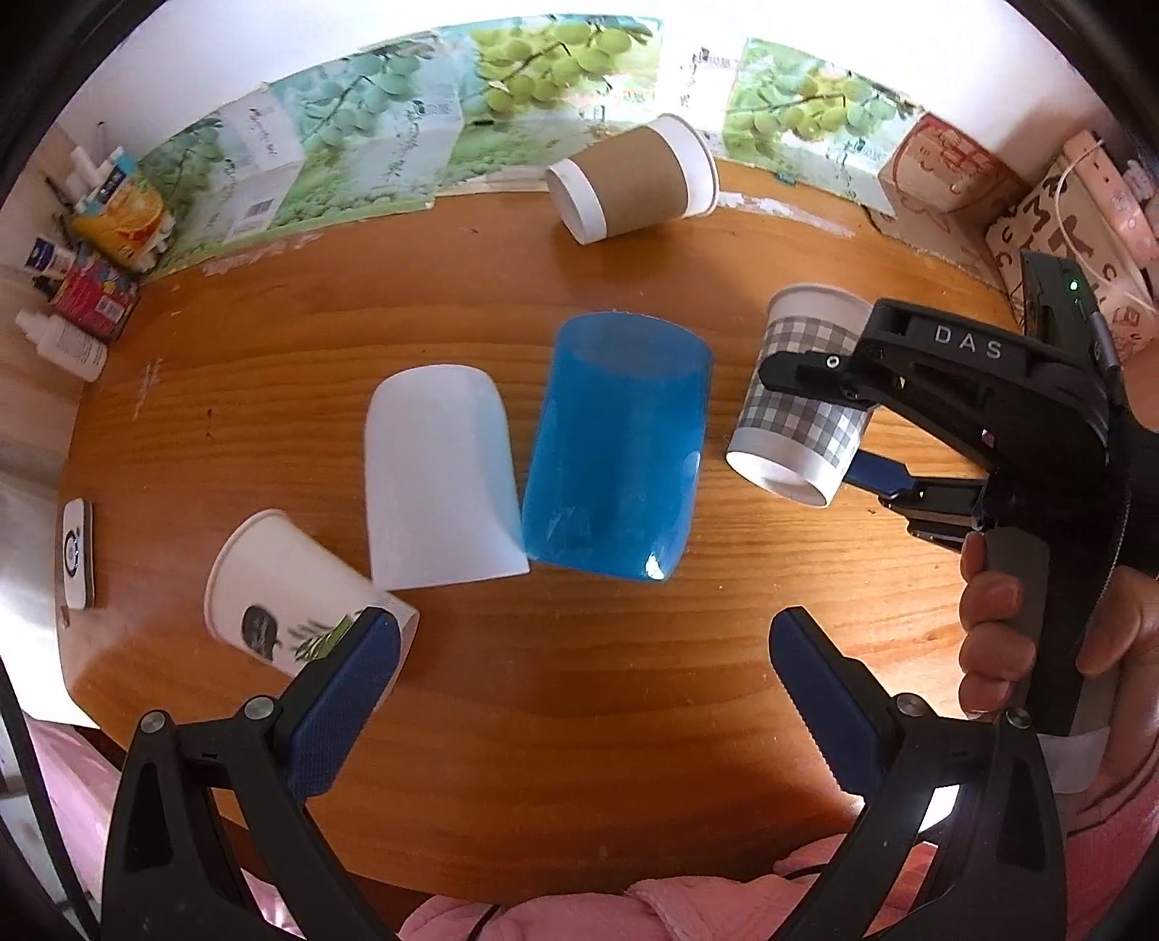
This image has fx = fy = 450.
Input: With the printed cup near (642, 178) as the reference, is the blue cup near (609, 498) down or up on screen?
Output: down
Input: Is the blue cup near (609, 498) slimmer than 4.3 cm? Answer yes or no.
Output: no
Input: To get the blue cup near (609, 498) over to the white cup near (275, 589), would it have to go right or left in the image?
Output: left
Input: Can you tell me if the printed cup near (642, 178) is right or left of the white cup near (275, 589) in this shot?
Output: right
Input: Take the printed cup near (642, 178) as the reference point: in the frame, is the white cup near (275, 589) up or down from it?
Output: down
